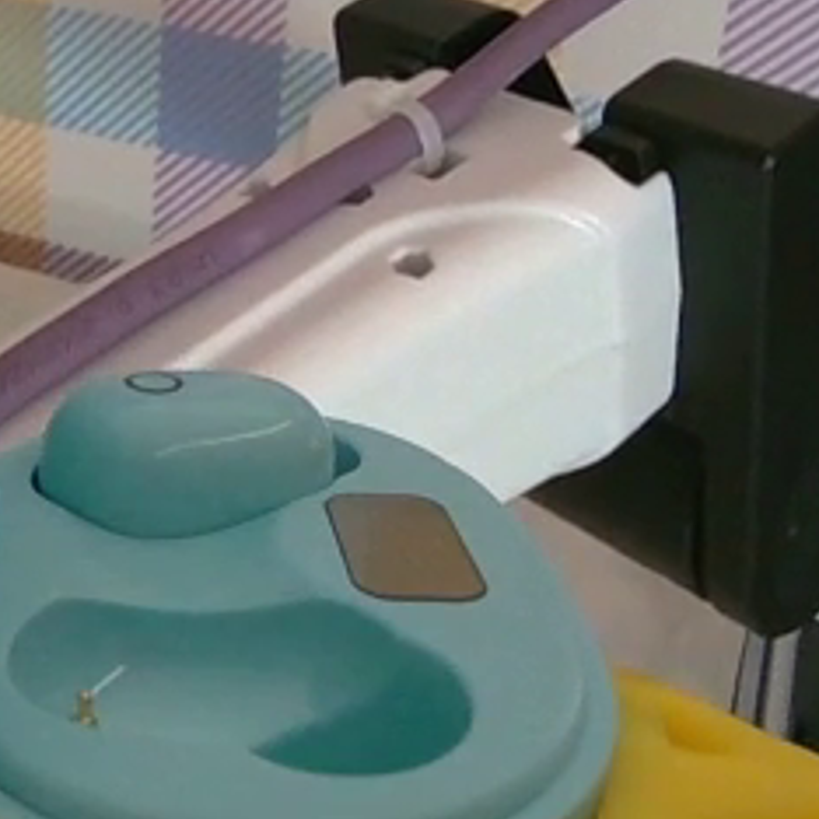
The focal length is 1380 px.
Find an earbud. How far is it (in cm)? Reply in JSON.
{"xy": [155, 453], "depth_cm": 8.8}
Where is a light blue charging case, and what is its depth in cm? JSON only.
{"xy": [250, 698], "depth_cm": 7.7}
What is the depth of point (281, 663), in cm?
7.8
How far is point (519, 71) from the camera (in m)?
0.227
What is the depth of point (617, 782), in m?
0.069
